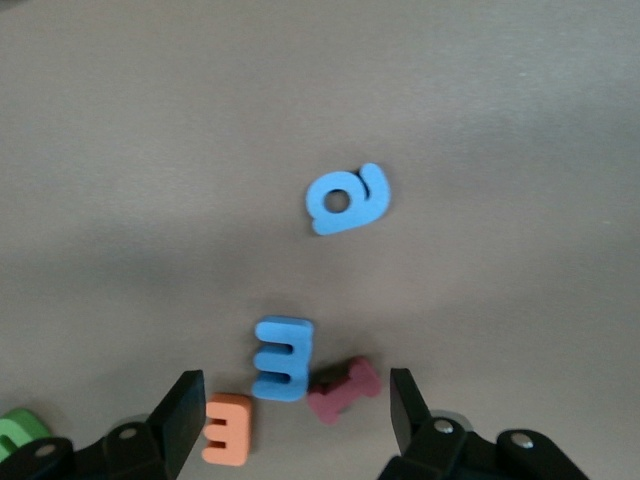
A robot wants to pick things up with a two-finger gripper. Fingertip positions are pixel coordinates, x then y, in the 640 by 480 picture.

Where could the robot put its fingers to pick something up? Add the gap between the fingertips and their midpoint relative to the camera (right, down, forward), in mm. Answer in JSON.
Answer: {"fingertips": [[234, 340], [391, 400]], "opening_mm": 76, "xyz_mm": [-4, 58, 175]}

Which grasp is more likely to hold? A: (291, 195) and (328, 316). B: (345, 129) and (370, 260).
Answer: B

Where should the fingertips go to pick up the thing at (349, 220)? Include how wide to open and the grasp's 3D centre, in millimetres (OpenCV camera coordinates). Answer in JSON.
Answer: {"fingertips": [[336, 143], [360, 252]], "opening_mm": 46, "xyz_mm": [11, -18, 161]}

